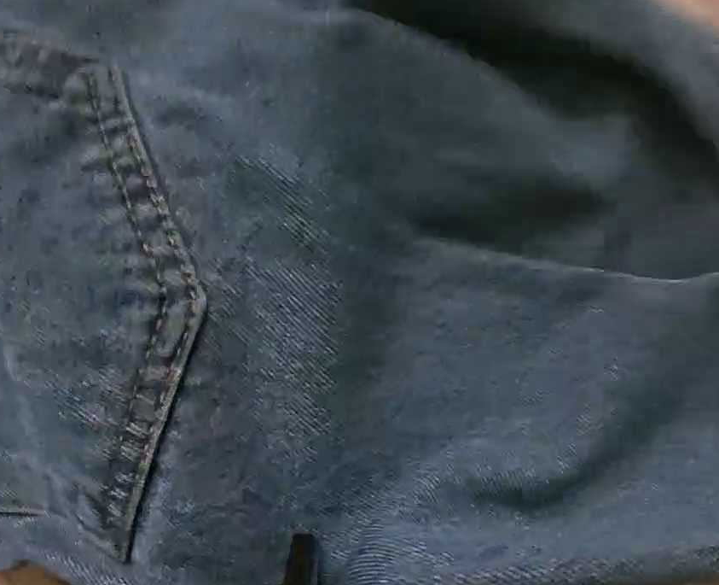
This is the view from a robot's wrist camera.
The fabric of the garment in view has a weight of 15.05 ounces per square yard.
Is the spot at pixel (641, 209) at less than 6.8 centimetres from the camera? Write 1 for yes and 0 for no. 0
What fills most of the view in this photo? Wrinkled blue denim fabric fills nearly the whole view.
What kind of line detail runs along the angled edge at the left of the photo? Double rows of stitching
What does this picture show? A close-up of blue denim clothing, with a stitched pocket on the left and shadowed folds on the right.
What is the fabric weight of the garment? 15.05 ounces per square yard
